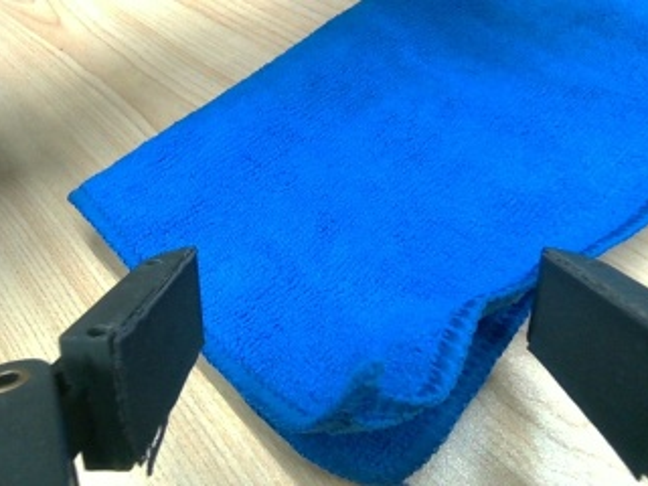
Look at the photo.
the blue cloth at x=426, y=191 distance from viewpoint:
14 cm
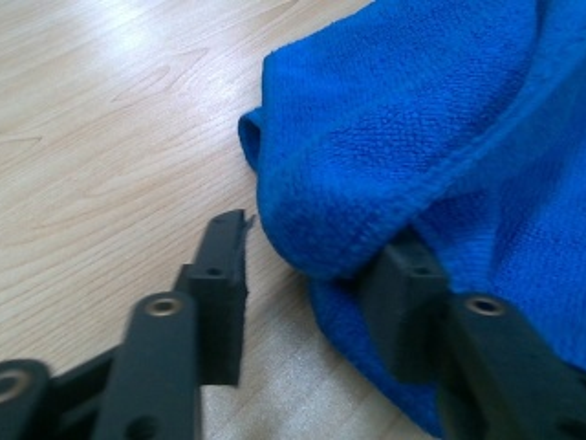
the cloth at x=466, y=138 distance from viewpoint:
9 cm
